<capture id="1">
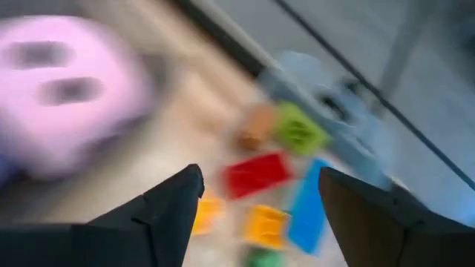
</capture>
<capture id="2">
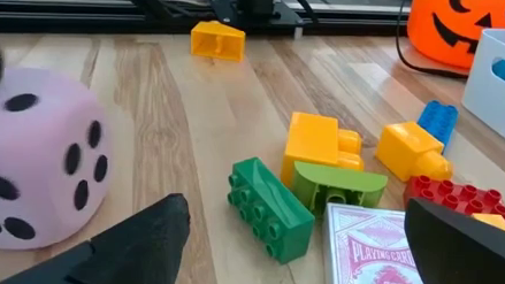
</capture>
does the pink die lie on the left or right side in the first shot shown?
Left
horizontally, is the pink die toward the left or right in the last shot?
Left
